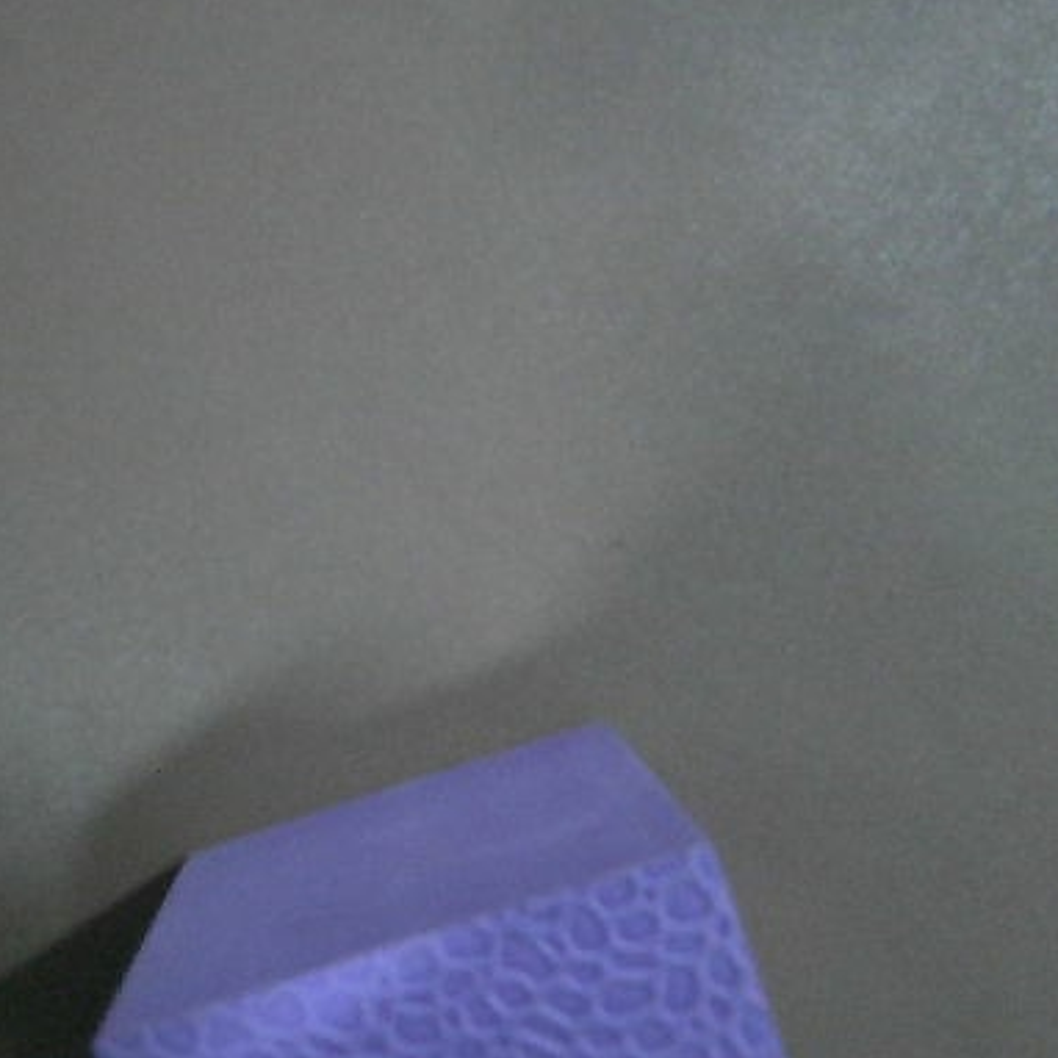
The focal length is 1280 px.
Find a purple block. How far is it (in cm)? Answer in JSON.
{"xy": [477, 965], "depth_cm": 11.7}
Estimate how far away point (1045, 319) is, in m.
0.174
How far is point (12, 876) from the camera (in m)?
0.176
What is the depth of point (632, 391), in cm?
17.5
